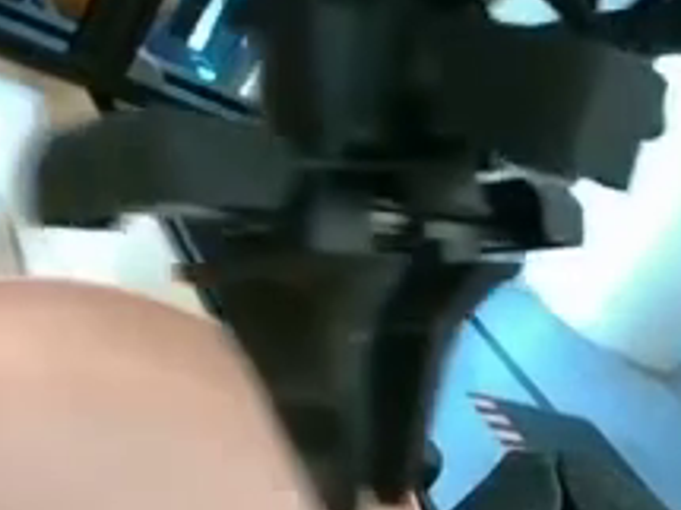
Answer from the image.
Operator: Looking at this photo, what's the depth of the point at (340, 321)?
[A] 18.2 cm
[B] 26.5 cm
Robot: [B] 26.5 cm
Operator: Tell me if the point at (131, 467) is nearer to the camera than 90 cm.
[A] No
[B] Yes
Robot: [B] Yes
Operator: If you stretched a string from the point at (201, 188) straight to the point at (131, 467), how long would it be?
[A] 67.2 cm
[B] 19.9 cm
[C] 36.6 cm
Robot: [B] 19.9 cm
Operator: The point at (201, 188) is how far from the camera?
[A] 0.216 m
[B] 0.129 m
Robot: [A] 0.216 m
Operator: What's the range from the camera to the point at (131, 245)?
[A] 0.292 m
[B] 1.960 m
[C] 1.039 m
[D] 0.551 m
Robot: [D] 0.551 m
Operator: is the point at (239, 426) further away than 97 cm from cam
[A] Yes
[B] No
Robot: [B] No
